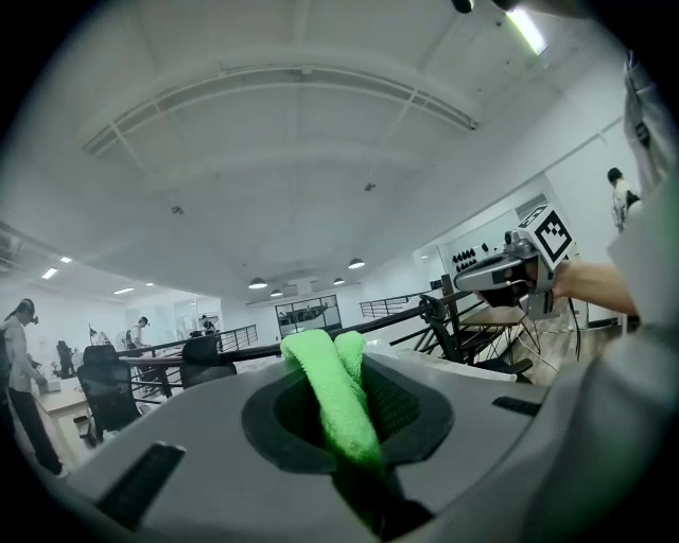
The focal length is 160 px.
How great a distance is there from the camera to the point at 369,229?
16.838 ft

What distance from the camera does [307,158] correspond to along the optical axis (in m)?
2.386

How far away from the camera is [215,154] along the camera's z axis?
5.739ft

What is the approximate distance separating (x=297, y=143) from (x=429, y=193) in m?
3.028

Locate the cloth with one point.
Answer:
[337, 399]

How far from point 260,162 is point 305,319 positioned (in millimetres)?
7169

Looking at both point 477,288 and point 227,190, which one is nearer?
point 477,288

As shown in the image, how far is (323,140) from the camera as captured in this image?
2.132 metres

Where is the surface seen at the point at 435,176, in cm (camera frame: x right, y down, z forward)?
(209.6, -215.0, 297.9)

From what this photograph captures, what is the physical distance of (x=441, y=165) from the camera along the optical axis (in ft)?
8.992

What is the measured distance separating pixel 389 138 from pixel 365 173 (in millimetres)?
851

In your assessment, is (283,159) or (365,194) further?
(365,194)

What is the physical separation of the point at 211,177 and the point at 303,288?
5.524 m

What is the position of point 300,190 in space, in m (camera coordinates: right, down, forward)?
(-0.847, -1.695, 3.043)

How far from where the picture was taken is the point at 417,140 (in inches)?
90.75

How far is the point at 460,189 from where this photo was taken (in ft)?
8.701

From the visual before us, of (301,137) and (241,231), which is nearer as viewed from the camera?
(301,137)

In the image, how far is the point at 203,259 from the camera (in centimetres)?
361.6
